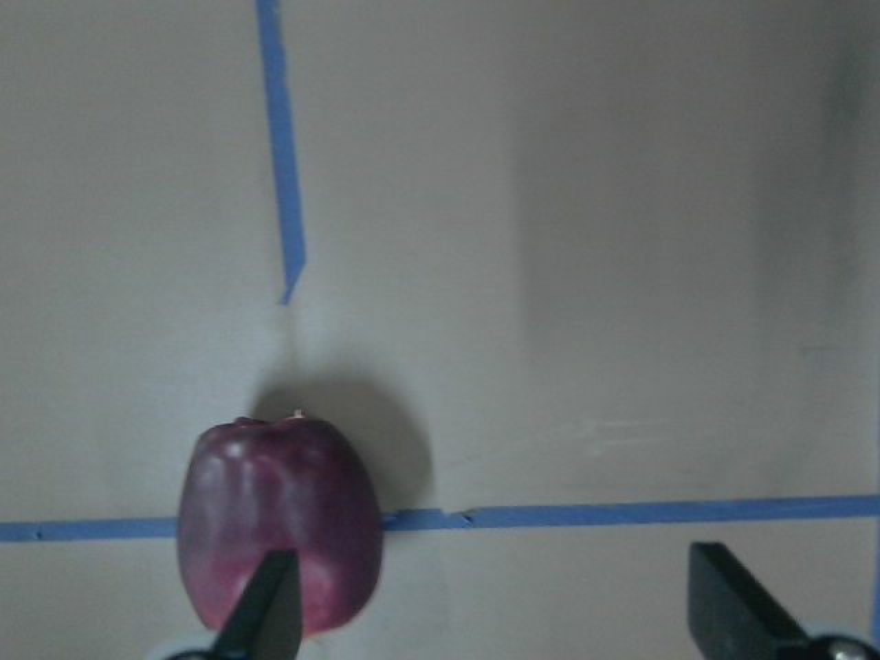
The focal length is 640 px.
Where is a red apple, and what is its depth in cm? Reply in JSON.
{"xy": [282, 484], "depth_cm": 23.5}
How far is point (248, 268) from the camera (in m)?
0.27
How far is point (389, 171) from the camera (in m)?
0.26
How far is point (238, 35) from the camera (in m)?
0.25
